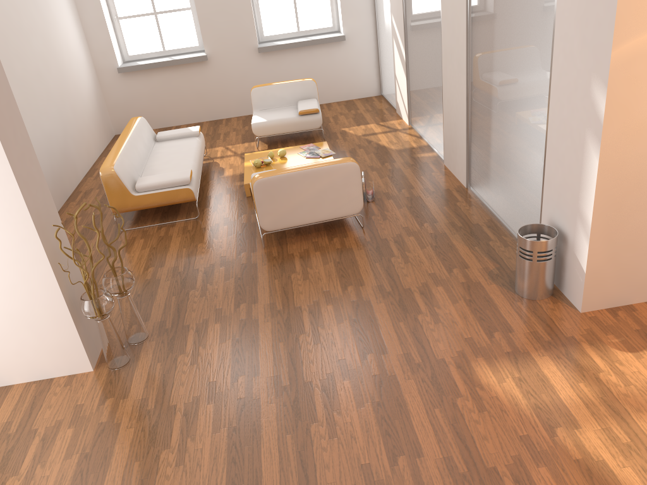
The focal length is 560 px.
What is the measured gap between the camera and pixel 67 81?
281 inches

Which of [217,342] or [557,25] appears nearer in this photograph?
[557,25]

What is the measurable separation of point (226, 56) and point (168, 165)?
3.18m

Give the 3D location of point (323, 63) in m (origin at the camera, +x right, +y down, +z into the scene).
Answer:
(0.00, -2.79, 8.71)

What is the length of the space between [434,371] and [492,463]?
684 mm

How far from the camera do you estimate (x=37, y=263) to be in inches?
128

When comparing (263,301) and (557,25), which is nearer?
(557,25)

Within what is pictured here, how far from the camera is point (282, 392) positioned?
10.7ft

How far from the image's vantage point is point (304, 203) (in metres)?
4.70

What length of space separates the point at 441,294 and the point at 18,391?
9.33ft

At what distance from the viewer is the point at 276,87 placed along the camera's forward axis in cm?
761

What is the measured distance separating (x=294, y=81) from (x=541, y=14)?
4554 mm

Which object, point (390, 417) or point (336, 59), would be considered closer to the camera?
point (390, 417)

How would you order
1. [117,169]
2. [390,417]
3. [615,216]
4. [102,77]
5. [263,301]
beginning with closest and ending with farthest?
[390,417], [615,216], [263,301], [117,169], [102,77]

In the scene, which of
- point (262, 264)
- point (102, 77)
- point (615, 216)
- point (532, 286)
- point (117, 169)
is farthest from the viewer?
point (102, 77)

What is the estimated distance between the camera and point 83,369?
143 inches

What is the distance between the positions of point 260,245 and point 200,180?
199 centimetres

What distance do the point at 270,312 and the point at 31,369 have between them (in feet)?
5.16

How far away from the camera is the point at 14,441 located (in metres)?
3.16

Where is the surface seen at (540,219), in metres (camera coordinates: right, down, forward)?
(1.53, -0.16, 3.95)

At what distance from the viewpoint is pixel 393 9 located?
7.26 meters

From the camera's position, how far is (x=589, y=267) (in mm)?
3414

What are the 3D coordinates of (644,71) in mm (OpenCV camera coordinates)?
(1653, -883, 2883)
